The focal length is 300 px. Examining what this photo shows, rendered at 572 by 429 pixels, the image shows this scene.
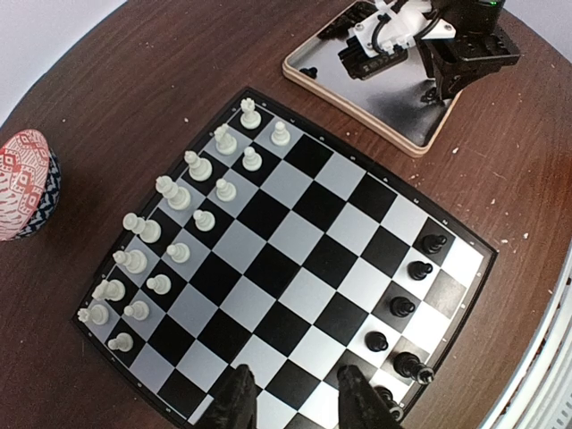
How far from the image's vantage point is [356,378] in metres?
0.080

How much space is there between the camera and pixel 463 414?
20.8 cm

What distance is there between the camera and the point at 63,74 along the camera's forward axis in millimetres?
306

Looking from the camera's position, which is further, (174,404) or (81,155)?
(81,155)

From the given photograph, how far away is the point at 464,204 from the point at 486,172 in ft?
0.164

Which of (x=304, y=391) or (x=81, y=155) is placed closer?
(x=304, y=391)

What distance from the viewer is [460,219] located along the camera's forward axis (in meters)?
0.252

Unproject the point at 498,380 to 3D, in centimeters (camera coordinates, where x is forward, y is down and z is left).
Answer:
(21.5, 14.9, -19.4)

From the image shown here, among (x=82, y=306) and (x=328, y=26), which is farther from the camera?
(x=328, y=26)

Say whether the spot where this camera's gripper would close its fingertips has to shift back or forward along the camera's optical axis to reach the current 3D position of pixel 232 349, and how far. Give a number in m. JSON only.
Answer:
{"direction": "forward", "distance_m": 0.118}

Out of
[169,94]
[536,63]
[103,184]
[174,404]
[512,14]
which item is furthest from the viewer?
[512,14]

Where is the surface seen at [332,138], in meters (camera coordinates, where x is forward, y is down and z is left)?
(0.254, -0.074, -0.034)

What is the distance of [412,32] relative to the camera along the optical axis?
180mm

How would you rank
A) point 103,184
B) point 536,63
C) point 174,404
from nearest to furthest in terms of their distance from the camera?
1. point 174,404
2. point 103,184
3. point 536,63

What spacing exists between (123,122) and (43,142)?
9.2cm

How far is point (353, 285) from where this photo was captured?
22.3cm

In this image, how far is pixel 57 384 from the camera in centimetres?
21.2

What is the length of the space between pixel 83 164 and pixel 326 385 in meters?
0.320

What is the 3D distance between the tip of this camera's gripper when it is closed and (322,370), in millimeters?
129

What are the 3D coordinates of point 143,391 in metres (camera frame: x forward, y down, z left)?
(0.201, 0.140, 0.125)

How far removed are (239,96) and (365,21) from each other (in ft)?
0.436

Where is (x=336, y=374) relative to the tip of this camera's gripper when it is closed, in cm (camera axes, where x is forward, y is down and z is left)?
(11.3, 6.1, -3.1)

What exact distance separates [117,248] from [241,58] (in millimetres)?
235

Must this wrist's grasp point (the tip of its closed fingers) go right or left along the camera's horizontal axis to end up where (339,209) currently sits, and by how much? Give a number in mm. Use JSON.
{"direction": "right", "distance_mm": 35}

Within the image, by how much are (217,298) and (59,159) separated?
0.838ft

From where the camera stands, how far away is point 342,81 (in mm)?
287

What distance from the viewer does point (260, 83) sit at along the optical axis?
0.287 meters
